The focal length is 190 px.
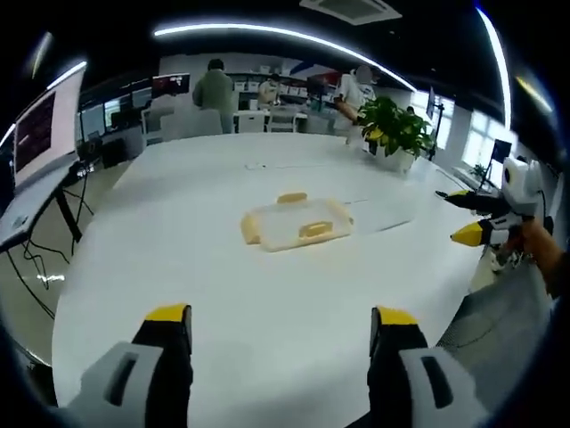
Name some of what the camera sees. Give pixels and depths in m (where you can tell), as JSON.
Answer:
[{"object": "white desk", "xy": [222, 294], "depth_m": 0.208}, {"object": "potted plant", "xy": [393, 130], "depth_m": 0.596}, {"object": "monitor", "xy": [40, 127]}]

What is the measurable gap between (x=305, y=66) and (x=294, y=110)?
3460 mm

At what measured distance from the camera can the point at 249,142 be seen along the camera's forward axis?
0.827 m

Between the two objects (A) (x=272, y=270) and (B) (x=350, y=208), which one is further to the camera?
(B) (x=350, y=208)

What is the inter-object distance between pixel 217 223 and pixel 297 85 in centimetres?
630.0

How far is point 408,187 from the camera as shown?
1.895 feet

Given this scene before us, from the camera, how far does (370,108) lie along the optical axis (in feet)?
2.033

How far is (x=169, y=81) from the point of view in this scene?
1.959m

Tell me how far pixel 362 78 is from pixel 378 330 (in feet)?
6.080

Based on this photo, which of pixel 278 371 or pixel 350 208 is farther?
pixel 350 208

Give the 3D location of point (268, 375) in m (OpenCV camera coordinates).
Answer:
(-0.013, 0.149, 0.135)

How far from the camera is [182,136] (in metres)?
1.131

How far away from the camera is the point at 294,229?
0.319m

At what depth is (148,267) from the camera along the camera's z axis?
21.8 centimetres

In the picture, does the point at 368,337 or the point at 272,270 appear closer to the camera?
the point at 368,337

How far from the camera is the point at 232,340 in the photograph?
16.3 cm

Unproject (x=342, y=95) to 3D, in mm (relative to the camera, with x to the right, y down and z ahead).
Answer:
(522, -1082, 1307)

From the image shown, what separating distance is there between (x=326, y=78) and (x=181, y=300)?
6800 mm
